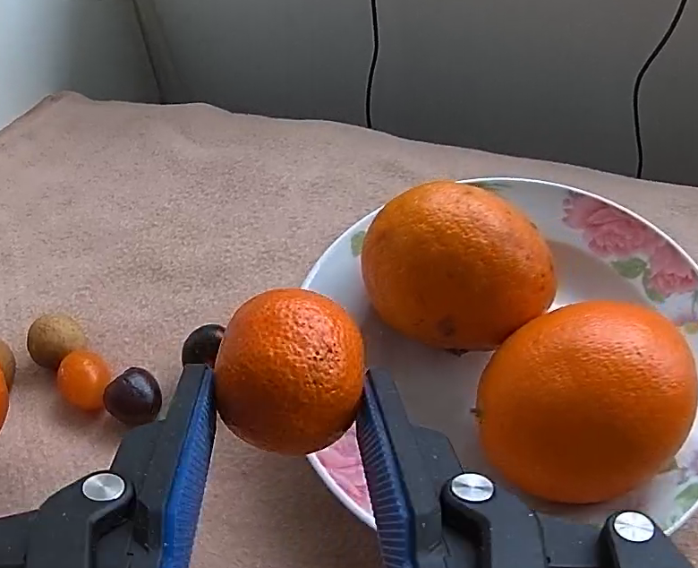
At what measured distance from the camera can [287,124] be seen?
35.7cm

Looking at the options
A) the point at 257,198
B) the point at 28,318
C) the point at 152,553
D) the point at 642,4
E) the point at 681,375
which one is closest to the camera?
the point at 152,553

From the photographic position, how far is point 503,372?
162 mm

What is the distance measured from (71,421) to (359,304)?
135mm

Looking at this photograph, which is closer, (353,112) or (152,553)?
(152,553)

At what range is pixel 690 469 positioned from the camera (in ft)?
0.50

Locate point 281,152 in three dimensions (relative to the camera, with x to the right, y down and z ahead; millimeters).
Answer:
(-41, -80, 330)

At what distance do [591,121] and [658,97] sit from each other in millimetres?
62

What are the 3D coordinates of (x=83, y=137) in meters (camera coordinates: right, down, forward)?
(-0.200, -0.110, 0.373)

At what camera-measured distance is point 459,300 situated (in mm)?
175

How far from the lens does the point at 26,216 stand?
1.032ft

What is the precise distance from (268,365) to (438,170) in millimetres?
230

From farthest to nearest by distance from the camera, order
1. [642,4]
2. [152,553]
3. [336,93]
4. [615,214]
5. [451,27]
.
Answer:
[336,93]
[451,27]
[642,4]
[615,214]
[152,553]

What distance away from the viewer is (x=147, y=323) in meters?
0.25

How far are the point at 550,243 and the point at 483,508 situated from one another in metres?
0.19

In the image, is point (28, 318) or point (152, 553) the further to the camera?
point (28, 318)

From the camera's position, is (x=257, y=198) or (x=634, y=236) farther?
(x=257, y=198)

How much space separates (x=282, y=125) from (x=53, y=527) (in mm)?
322

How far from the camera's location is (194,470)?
0.09 metres

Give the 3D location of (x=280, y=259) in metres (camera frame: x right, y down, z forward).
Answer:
(-0.034, -0.012, 0.272)

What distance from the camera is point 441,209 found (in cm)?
17.8

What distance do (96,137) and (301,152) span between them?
16.8cm

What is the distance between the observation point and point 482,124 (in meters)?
0.45
